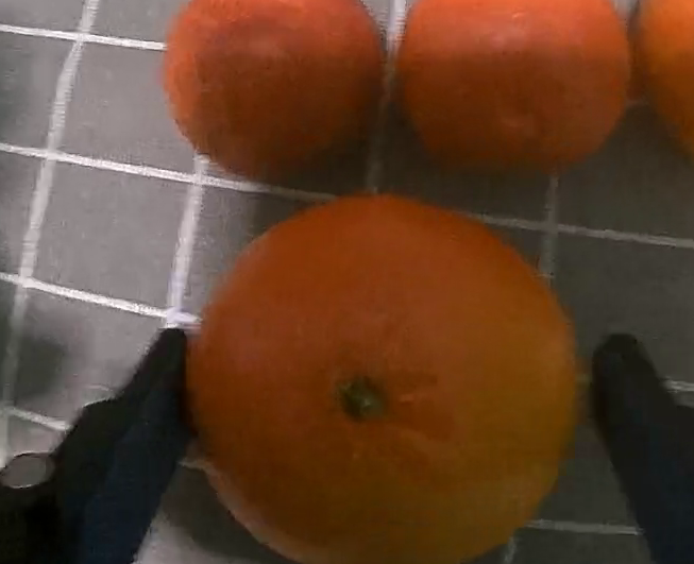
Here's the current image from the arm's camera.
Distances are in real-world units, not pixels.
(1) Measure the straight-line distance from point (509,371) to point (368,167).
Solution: 6.5 cm.
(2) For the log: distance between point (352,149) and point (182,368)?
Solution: 6.1 cm.
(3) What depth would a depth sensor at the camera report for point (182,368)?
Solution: 10.8 cm.
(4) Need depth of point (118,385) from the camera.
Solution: 14.0 cm.
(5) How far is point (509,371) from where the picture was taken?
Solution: 8.9 cm.
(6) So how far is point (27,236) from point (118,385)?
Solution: 4.2 cm.
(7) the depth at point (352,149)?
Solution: 14.0 cm.
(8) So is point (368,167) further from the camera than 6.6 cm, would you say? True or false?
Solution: True.
